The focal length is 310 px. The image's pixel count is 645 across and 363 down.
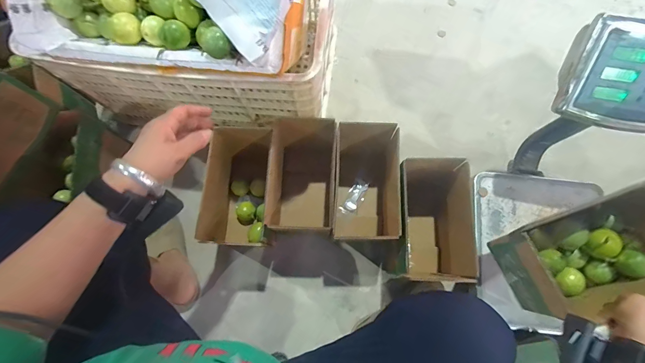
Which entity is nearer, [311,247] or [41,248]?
[41,248]

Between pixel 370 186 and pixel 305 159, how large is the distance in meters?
0.18

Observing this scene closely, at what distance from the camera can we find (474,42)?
900 millimetres

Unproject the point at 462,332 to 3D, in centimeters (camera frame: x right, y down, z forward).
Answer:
(15.7, 16.9, 34.6)

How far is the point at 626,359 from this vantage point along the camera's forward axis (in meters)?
0.33

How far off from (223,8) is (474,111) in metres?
0.69

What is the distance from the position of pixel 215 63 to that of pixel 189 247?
447 mm

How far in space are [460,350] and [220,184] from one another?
526 millimetres

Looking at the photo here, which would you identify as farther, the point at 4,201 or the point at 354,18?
the point at 354,18

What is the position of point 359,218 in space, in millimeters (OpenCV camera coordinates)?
(96, 97, 806)

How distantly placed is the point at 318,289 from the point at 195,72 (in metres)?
0.55

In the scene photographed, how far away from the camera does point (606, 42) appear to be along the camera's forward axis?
469mm

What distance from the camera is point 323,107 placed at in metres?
0.86

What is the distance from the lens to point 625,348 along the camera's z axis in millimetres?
335

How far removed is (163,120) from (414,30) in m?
0.82

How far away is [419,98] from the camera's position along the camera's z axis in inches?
34.28

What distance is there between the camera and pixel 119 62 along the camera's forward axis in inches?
22.13

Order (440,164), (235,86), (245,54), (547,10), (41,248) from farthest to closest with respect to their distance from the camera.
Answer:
(547,10), (440,164), (235,86), (245,54), (41,248)

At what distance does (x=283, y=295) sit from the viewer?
74.8 centimetres

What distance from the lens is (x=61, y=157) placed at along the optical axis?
2.266 ft

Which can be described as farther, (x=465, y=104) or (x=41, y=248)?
(x=465, y=104)

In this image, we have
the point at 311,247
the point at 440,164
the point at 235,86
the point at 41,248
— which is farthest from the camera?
the point at 311,247

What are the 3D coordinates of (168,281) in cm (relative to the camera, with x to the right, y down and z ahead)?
(-33.0, 21.4, 66.4)
